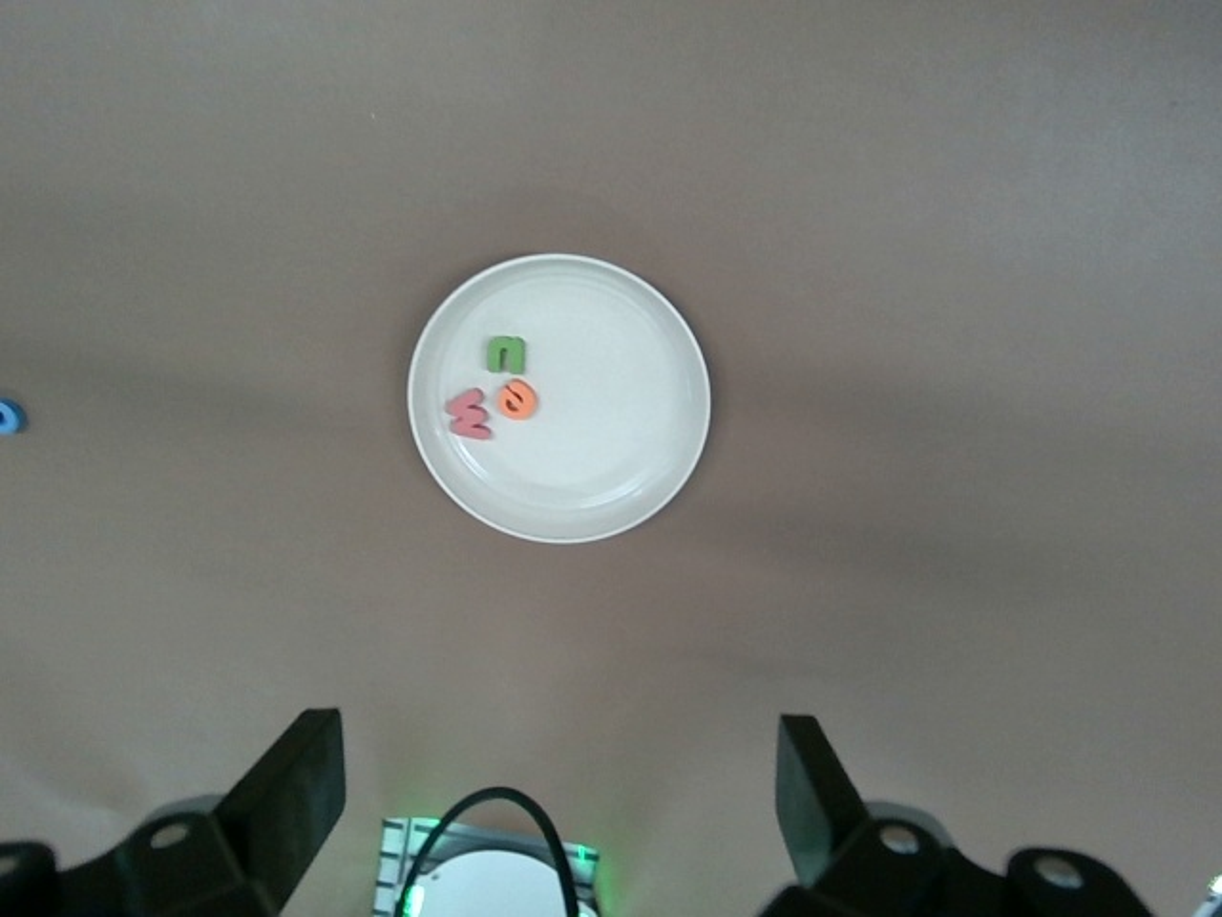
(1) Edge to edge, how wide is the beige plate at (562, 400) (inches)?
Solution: About 7.9 inches.
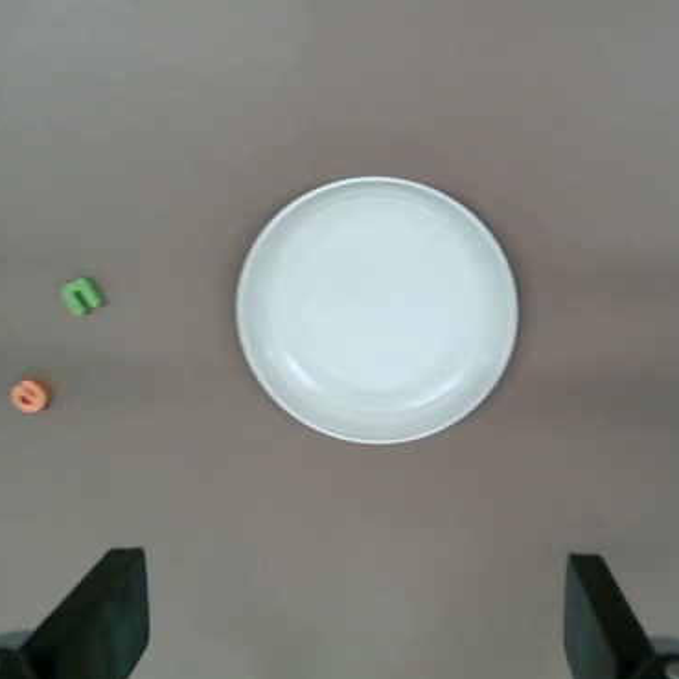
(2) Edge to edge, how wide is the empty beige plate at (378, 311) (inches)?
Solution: About 7.9 inches.
